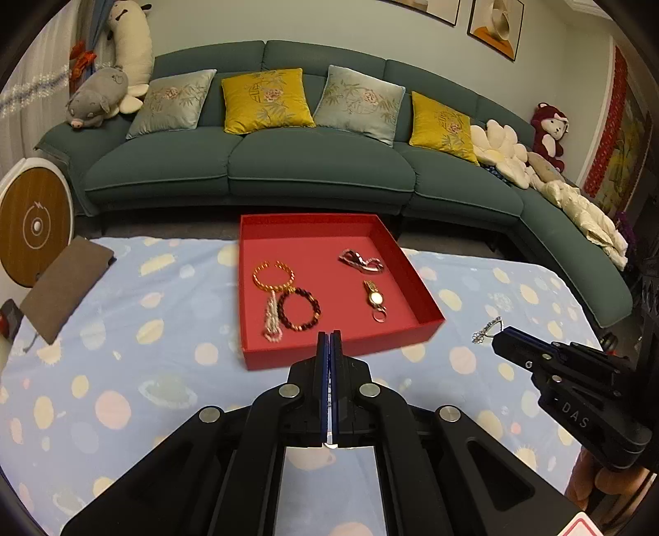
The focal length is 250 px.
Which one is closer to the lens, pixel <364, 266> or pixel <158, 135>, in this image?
pixel <364, 266>

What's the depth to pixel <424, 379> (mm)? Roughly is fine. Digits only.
285

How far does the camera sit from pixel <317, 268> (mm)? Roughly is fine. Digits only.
397

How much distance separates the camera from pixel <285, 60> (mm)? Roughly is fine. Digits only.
1016

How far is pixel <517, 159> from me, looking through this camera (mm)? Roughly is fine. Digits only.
1287

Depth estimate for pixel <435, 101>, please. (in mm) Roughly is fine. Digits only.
1139

